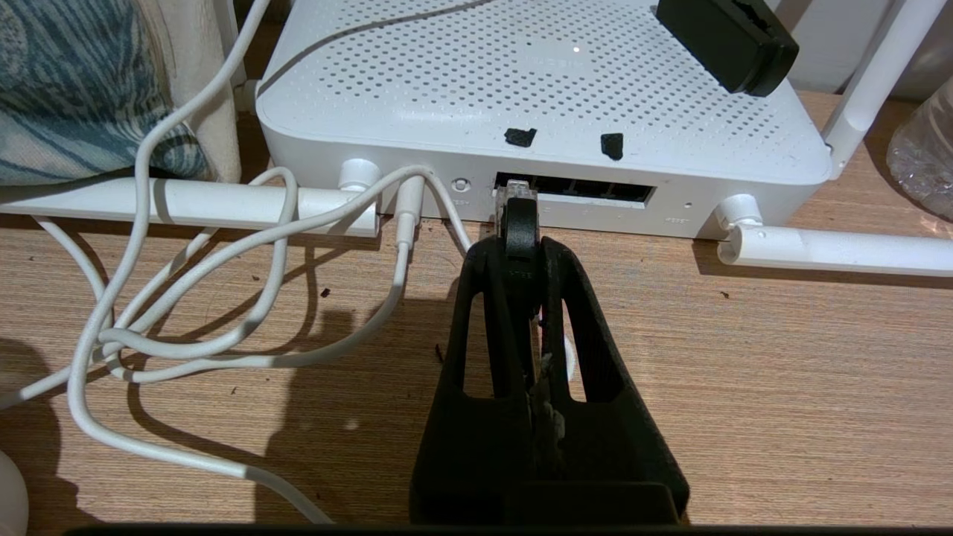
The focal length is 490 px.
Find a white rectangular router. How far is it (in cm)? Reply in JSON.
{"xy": [402, 94], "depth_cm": 16.2}
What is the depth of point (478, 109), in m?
0.162
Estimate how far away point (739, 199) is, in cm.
16.7
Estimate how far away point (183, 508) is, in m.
0.124
